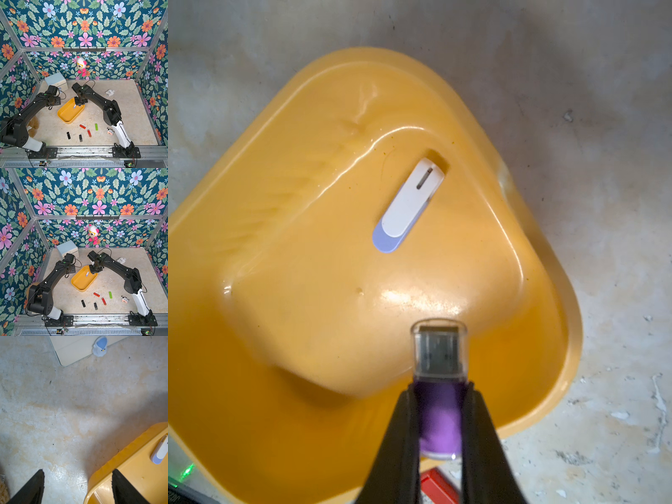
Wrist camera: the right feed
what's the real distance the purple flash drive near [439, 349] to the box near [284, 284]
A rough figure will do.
Approximately 17 cm
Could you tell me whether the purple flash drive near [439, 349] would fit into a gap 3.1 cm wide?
Yes
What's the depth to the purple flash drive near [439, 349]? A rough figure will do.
Approximately 8 cm
